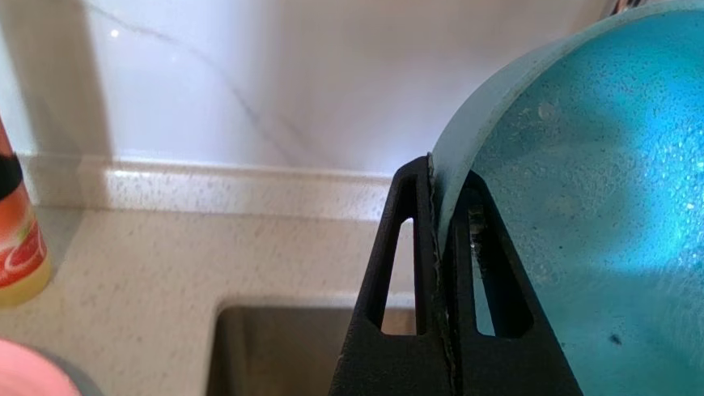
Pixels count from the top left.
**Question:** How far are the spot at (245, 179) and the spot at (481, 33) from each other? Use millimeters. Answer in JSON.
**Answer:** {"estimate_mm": 231}

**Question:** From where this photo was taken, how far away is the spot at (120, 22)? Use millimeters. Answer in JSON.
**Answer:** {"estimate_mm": 385}

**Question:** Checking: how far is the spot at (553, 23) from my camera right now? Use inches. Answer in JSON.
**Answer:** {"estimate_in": 16.2}

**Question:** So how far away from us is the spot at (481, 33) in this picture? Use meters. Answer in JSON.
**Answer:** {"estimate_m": 0.410}

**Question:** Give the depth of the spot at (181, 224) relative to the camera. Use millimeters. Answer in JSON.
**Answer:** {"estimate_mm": 456}

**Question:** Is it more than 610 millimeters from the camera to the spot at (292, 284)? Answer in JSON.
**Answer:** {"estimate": false}

